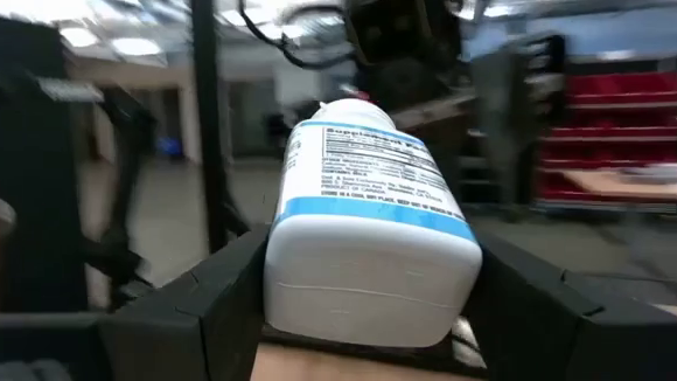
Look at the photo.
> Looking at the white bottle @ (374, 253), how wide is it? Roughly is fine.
5 centimetres
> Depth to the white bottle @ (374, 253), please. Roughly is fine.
8 centimetres
